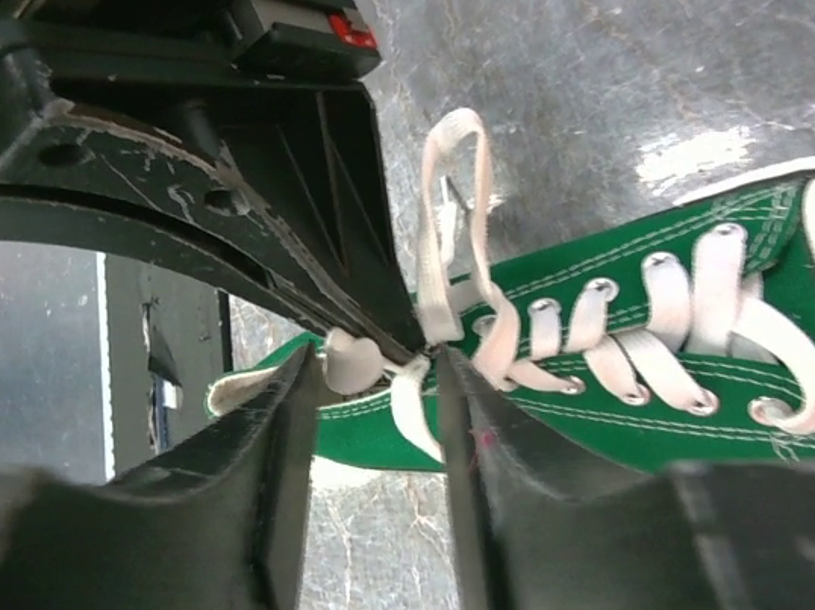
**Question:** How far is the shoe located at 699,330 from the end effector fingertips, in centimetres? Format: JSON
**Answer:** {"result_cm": 8.6}

